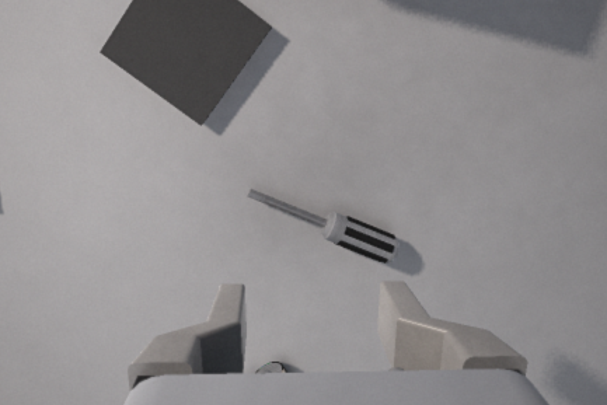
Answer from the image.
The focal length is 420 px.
Does the direction the gripper faces take it within 0.05 meters of the screwdriver?

Yes.

Gripper needs to face the tile at (185, 37). What's the shift across and up/down?

Left by 0.061 meters, up by 0.101 meters.

Figure out whether point (247, 136) lies left or right of the hand.

Left.

Project the fingertip-to-tile at (185, 37) vector onto the approach axis: how long is it?

Around 0.096 meters.

The screwdriver — how far ahead of the fingertips along the approach axis?

Around 0.081 meters.

How much further along its pointing direction must the tool tip go to reach the level of point (247, 136)?

Around 0.102 meters.

